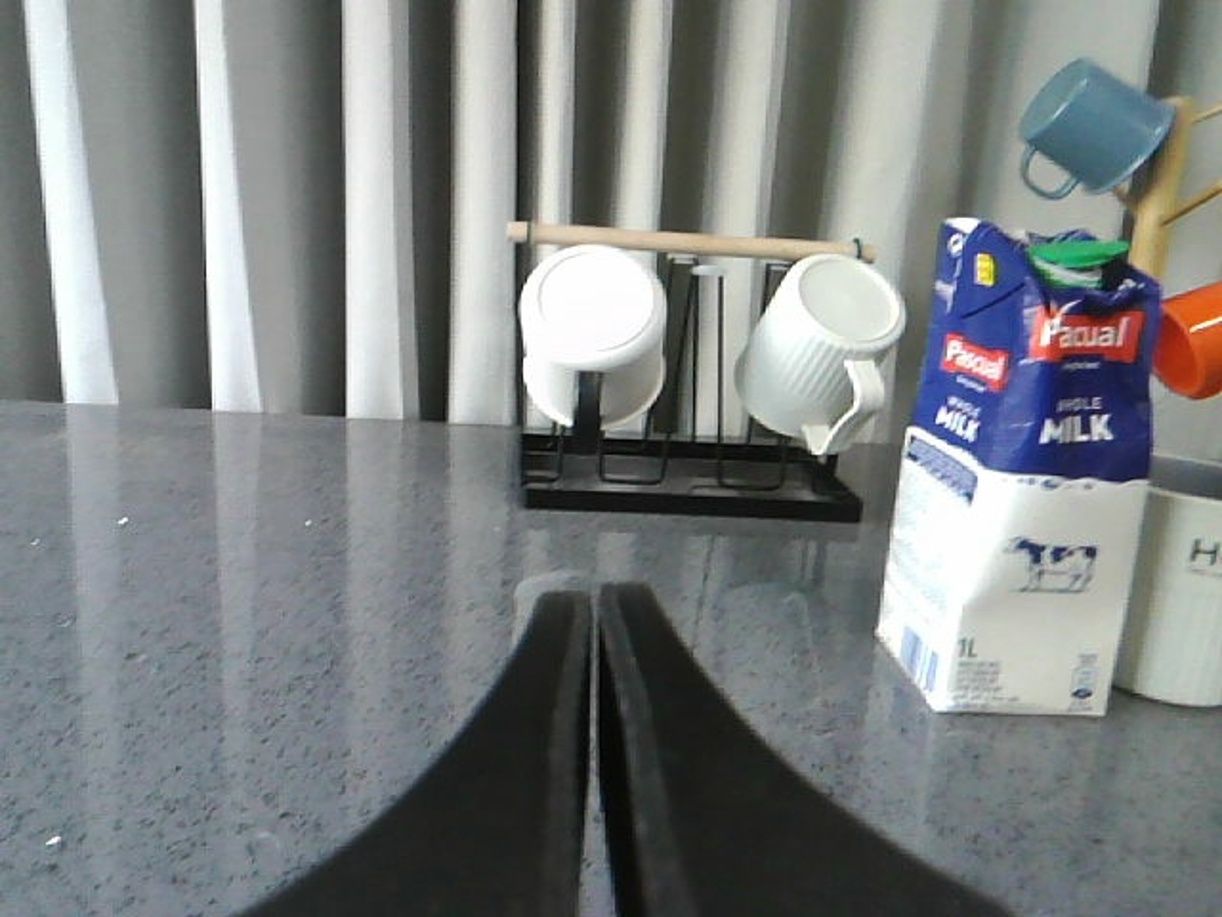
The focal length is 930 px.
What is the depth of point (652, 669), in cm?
9.1
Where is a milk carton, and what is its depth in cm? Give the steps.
Position in the image: (1024, 469)
Edges: (989, 711), (1050, 290)
Size in pixels = sqrt((1050 - 989)^2 + (711 - 290)^2) = 425 px
Physical size ≈ 17.6 cm
Distance = focal length * physical size / size in pixels = 930 * 17.6 / 425 = 38.5 cm
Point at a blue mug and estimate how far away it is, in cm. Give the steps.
Position in the image: (1096, 125)
Edges: (1055, 197), (1119, 81)
Size in pixels = sqrt((1119 - 1055)^2 + (197 - 81)^2) = 132 px
Physical size ≈ 8.9 cm
Distance = focal length * physical size / size in pixels = 930 * 8.9 / 132 = 62.7 cm
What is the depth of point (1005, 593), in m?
0.378
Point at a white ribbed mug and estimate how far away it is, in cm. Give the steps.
Position in the image: (808, 377)
Edges: (781, 432), (872, 270)
Size in pixels = sqrt((872 - 781)^2 + (432 - 270)^2) = 186 px
Physical size ≈ 11.5 cm
Distance = focal length * physical size / size in pixels = 930 * 11.5 / 186 = 57.5 cm
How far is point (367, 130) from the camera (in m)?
0.717
